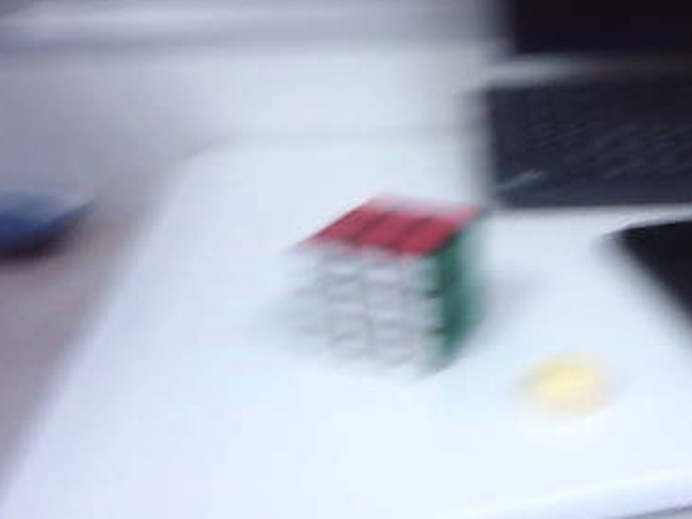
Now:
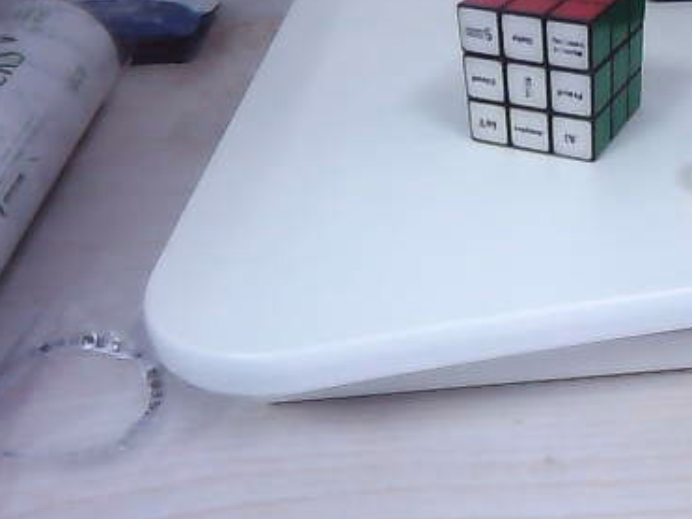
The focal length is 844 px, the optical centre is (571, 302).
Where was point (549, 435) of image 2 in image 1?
out of view
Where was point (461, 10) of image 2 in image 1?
[319, 239]
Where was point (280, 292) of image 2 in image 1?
out of view
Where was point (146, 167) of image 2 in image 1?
[1, 371]
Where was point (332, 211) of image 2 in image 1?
[180, 433]
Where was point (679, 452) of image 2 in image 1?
out of view
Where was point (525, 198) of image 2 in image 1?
[369, 413]
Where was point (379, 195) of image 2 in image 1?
[228, 413]
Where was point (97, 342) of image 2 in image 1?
out of view
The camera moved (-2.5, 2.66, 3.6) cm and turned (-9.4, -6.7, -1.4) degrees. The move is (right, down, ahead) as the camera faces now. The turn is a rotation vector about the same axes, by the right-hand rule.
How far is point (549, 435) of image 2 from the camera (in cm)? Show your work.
In image 1: out of view, so can't triangulate
Depth by eye ≈ 30.9 cm
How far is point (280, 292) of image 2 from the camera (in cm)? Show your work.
In image 1: out of view, so can't triangulate
Depth by eye ≈ 29.1 cm
